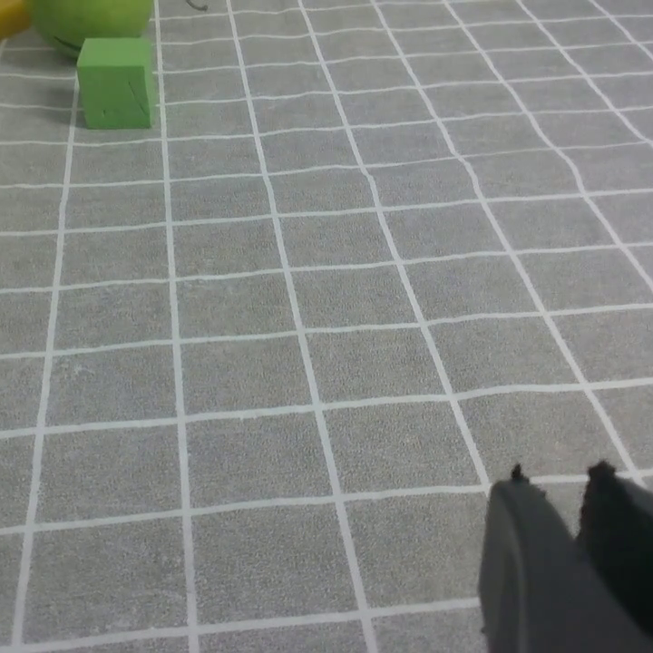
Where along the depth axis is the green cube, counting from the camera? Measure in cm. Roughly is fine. 42 cm
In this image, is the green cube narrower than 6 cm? yes
